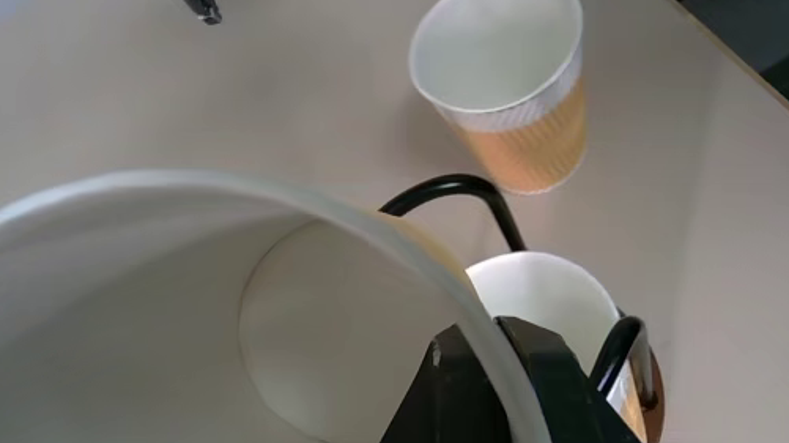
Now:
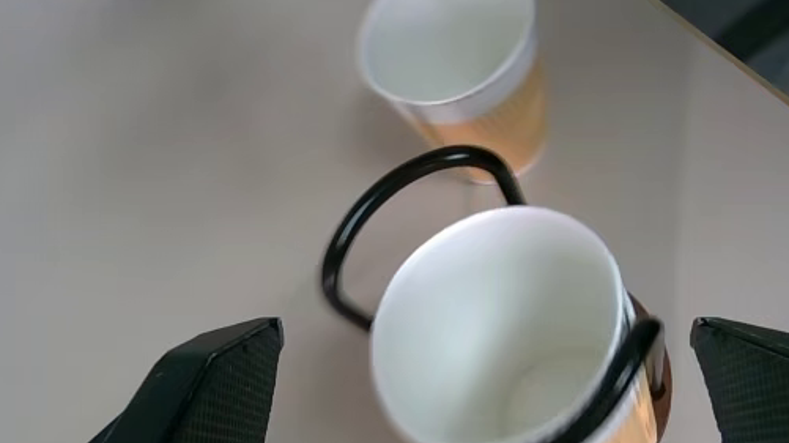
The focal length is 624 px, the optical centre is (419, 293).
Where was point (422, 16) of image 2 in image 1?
[475, 29]
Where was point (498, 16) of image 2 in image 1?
[546, 34]
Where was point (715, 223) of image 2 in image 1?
[735, 246]
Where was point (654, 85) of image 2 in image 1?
[690, 111]
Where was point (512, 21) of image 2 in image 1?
[558, 40]
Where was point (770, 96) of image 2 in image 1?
out of view
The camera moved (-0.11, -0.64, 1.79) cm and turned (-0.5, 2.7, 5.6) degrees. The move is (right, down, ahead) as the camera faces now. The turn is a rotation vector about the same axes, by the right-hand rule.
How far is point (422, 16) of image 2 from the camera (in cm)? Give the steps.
Same point in image 1: (475, 29)
Lens distortion: small
Without the rotation = (475, 29) rotated by (0.5, -2.7, -5.6) degrees = (419, 20)
Shift in y = 20 - 16 = 4 px, too small to triangulate
Depth by eye ≈ 26.2 cm
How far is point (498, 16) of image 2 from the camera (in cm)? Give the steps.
Same point in image 1: (546, 34)
Lens distortion: small
Without the rotation = (546, 34) rotated by (0.5, -2.7, -5.6) degrees = (490, 20)
Shift in x = 490 - 498 = -8 px, too small to triangulate
Depth by eye ≈ 25.4 cm
